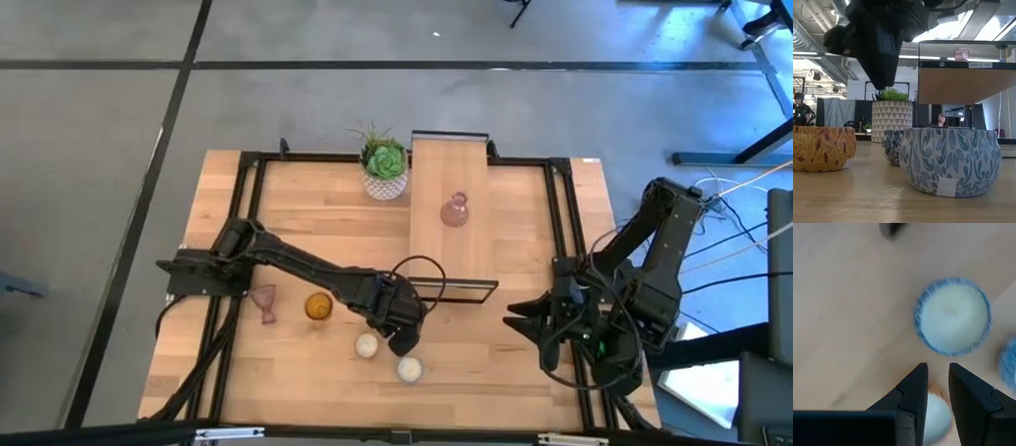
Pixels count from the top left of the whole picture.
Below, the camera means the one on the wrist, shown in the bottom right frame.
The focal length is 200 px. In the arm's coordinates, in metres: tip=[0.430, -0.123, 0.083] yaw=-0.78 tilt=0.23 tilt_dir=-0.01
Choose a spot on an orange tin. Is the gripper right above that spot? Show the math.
Orange tin: pixel (932, 409)
Going straight down, the gripper lands at: (914, 340)
Offset right in the image ≈ 0.010 m
Offset up in the image ≈ -0.052 m
Image right, in the arm's axes = (cos(yaw), sin(yaw)) = (cos(-0.78), sin(-0.78)) = (0.711, -0.703)
Image up, in the arm's axes = (-sin(yaw), cos(yaw)) = (0.703, 0.711)
Move = offset right * image right + offset up * image up = 0.010 * (0.711, -0.703) + (-0.052) * (0.703, 0.711) = (-0.029, -0.044) m
New position = tip + move = (0.430, -0.123) + (-0.029, -0.044) = (0.401, -0.167) m
Distance to move = sqrt((-0.029)^2 + (-0.044)^2) = 0.053 m
Lined up (within 0.02 m)? 0.053 >= 0.02, so no
